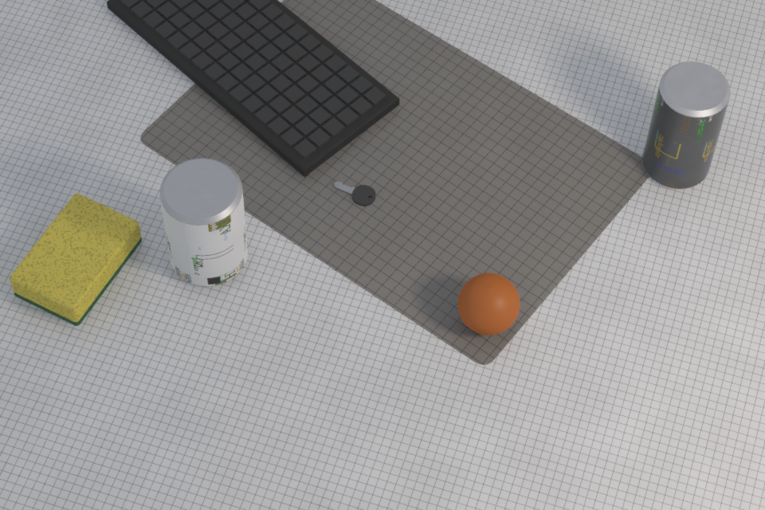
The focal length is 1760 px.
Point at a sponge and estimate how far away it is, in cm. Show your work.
Position in the image: (76, 259)
Endpoints: (39, 307), (112, 209)
Span in the image = √((112 − 39)² + (307 − 209)²) = 122 px
Actual span ≈ 11.6 cm
Distance from the camera = focal length × actual span / span in the image = 1760 × 11.6 / 122 = 167.3 cm
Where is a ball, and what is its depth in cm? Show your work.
Position in the image: (488, 304)
Endpoints: (466, 282), (510, 326)
Span in the image = √((510 − 466)² + (326 − 282)²) = 62 px
Actual span ≈ 5.6 cm
Distance from the camera = focal length × actual span / span in the image = 1760 × 5.6 / 62 = 159.0 cm
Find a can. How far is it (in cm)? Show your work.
Position in the image: (204, 221)
Endpoints: (165, 228), (244, 215)
Span in the image = √((244 − 165)² + (228 − 215)²) = 80 px
Actual span ≈ 7.2 cm
Distance from the camera = focal length × actual span / span in the image = 1760 × 7.2 / 80 = 158.4 cm
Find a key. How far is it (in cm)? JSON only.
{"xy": [358, 193], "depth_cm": 170.4}
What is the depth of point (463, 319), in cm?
159.8
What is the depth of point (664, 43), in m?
1.819
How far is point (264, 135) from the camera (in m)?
1.728
